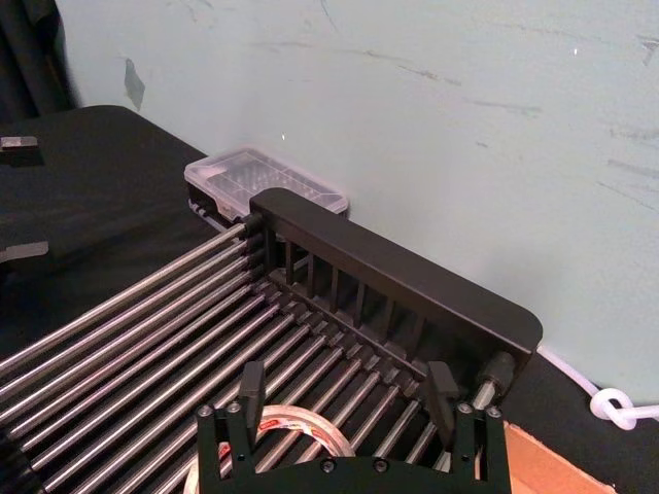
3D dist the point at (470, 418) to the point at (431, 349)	12.8 cm
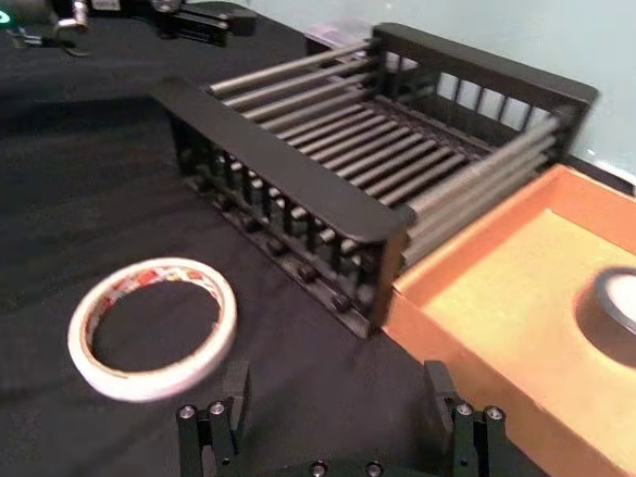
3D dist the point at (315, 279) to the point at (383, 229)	9.5 cm
